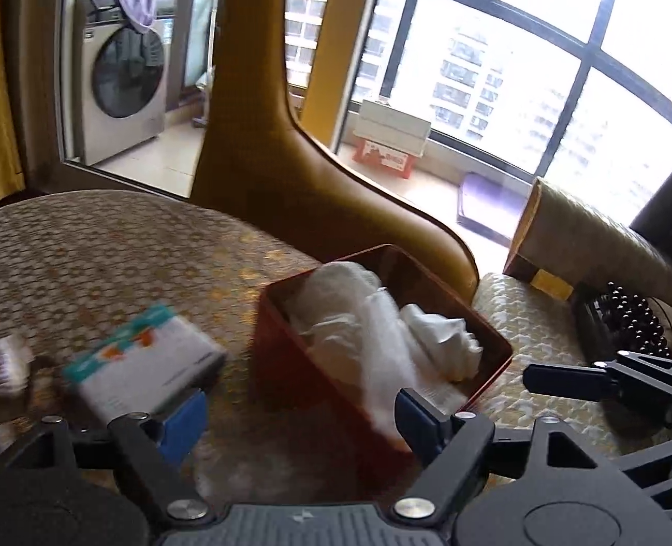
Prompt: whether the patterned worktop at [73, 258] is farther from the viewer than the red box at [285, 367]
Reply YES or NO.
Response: YES

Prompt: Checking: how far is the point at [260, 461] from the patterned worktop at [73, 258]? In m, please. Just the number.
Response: 0.309

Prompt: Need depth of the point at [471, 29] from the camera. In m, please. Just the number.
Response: 1.845

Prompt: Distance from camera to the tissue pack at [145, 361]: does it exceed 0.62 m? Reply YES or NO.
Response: NO

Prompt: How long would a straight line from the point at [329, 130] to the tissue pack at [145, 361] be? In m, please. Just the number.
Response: 0.761

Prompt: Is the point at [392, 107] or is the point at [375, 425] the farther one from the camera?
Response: point at [392, 107]

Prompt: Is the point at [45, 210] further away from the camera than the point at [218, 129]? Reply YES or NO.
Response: NO

